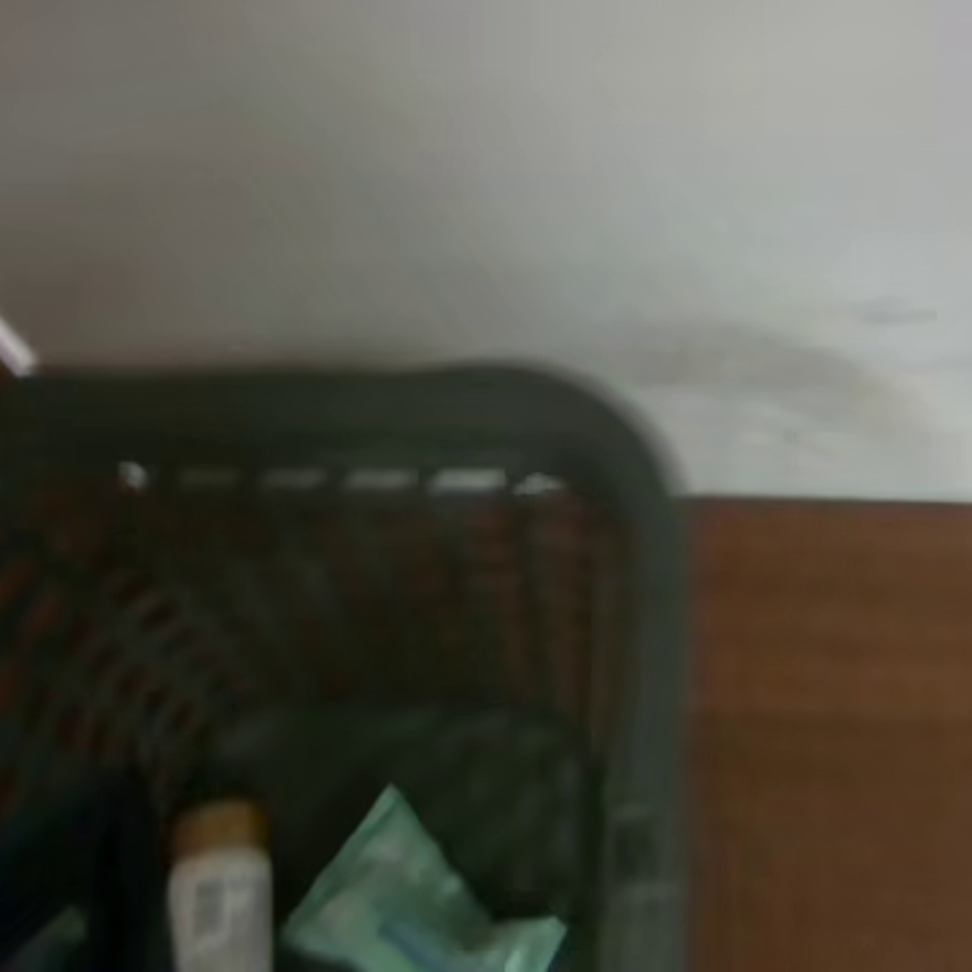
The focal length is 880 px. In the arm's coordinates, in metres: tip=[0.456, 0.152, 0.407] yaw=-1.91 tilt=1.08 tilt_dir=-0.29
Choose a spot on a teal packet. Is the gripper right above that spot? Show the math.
Teal packet: at (390, 916)
Where the gripper would land: below the picture
Gap right in the picture ≈ -0.124 m
Gap up in the picture ≈ 0.048 m
Picture right, in the arm's axes = (cos(yaw), sin(yaw)) = (cos(-1.91), sin(-1.91)) = (-0.333, -0.943)
Picture up, in the arm's axes = (-sin(yaw), cos(yaw)) = (0.943, -0.333)
Move = gap right * picture right + gap up * picture up = -0.124 * (-0.333, -0.943) + 0.048 * (0.943, -0.333) = (0.087, 0.101) m
Target = tip + move = (0.456, 0.152) + (0.087, 0.101) = (0.543, 0.253) m
Distance to move = sqrt(0.087^2 + 0.101^2) = 0.133 m
Lined up (within 0.02 m)? 0.133 >= 0.02, so no
